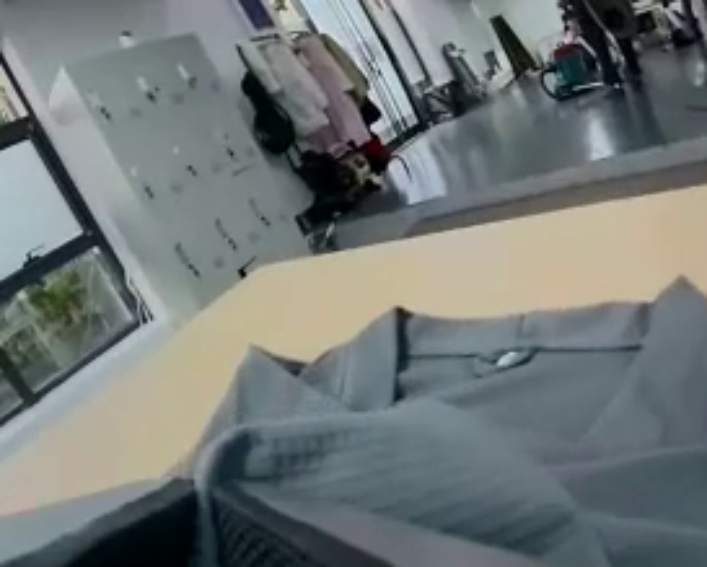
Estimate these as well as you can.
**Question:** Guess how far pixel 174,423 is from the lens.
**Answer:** 0.33m.

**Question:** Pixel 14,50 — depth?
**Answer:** 1.48m.

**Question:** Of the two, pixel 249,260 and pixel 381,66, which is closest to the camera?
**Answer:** Pixel 249,260.

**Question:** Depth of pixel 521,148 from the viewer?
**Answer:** 2.76m.

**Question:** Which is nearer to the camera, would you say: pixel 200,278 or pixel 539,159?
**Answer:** Pixel 200,278.

